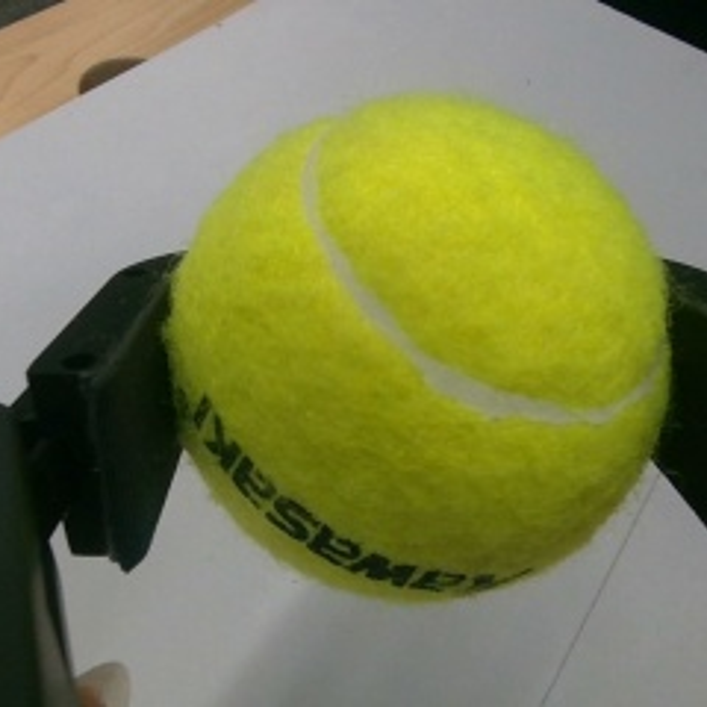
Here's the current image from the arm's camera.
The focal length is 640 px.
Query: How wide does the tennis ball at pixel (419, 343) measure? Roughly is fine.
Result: roughly 7 centimeters
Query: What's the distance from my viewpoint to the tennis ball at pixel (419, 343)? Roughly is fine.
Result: roughly 7 centimeters
